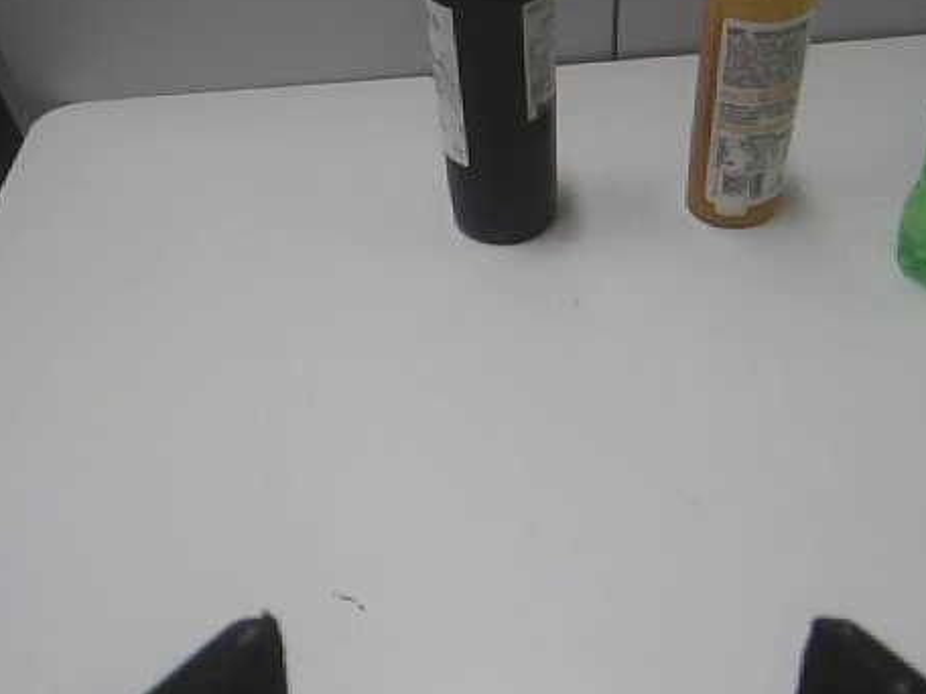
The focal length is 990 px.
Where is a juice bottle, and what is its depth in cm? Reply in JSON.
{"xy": [760, 9], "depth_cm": 44.6}
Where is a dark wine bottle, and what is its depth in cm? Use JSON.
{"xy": [488, 15], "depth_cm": 44.8}
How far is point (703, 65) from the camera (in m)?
0.488
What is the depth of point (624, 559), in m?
0.394
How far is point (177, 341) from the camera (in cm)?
49.3
